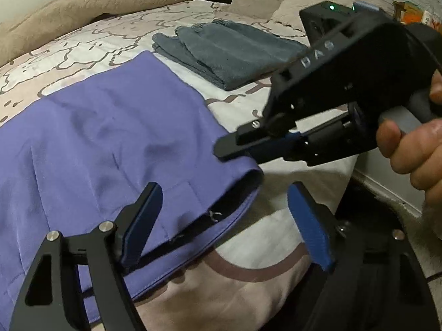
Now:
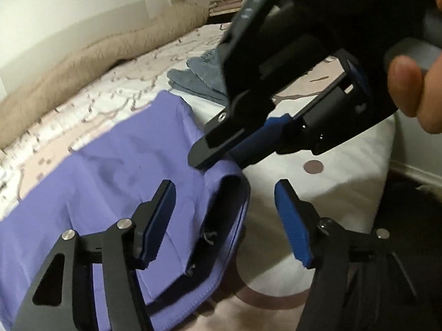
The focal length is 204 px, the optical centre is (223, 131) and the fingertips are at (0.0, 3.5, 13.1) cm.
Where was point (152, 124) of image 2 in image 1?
[130, 81]
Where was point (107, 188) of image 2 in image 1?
[78, 137]
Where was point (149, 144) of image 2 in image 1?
[125, 100]
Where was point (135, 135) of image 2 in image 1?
[111, 89]
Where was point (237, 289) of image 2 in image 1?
[209, 258]
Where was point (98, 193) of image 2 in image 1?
[68, 142]
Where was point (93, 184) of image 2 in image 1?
[63, 131]
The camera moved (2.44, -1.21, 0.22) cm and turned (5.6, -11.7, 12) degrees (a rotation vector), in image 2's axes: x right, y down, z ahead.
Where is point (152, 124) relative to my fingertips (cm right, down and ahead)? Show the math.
Match in image 1: (130, 81)
Lens distortion: too large to triangulate
Depth by eye ≈ 33.4 cm
Right of the camera ≈ -12.1 cm
Down from the camera ≈ -1.3 cm
Offset = (right, down, depth) − fingertips = (-12.1, -1.3, 33.4) − (0.0, 3.5, 13.1) = (-12.1, -4.8, 20.3) cm
Is that point where the fingertips would close? no
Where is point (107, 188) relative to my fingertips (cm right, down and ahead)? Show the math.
Match in image 1: (78, 137)
Lens distortion: too large to triangulate
Depth by eye ≈ 21.1 cm
Right of the camera ≈ -14.0 cm
Down from the camera ≈ 6.8 cm
Offset = (right, down, depth) − fingertips = (-14.0, 6.8, 21.1) − (0.0, 3.5, 13.1) = (-14.0, 3.3, 8.0) cm
Is that point where the fingertips would close? no
